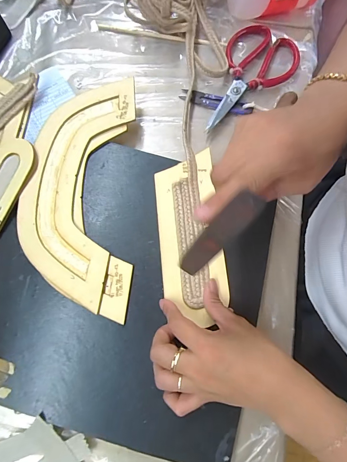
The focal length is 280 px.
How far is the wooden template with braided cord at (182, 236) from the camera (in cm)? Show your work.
Endpoints: (181, 162), (203, 328)
Physical size ≈ 18.9 cm
Apparent size = √((203 − 181)² + (328 − 162)²) = 167 px
Depth = focal length × physical size / apparent size = 280 × 18.9 / 167 = 31.7 cm
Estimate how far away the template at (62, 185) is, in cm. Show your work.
Endpoints: (127, 78), (119, 324)
Physical size ≈ 28.4 cm
Apparent size = √((127 − 119)² + (324 − 78)²) = 246 px
Depth = focal length × physical size / apparent size = 280 × 28.4 / 246 = 32.3 cm
